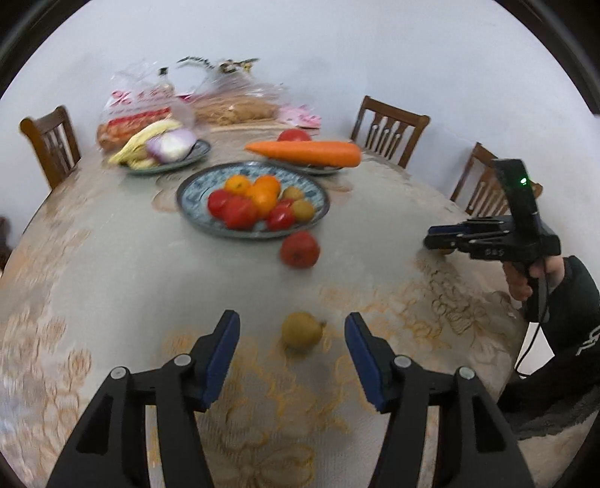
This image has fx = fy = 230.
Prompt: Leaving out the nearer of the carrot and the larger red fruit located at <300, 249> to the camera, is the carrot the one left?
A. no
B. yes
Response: B

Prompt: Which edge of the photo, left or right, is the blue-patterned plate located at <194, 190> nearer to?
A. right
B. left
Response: B

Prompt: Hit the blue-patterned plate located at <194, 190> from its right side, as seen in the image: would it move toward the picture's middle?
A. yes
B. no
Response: B

